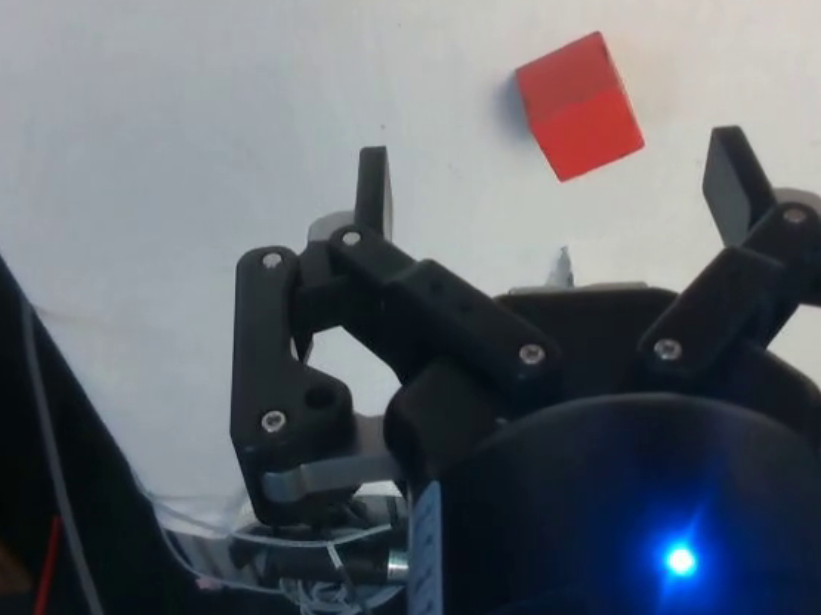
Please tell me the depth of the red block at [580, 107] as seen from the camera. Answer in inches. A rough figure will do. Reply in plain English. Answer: The camera sees the red block at [580, 107] at a depth of 18 in.
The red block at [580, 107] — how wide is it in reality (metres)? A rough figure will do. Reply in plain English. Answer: A gripper closing on the red block at [580, 107] needs an opening of about 0.05 m.
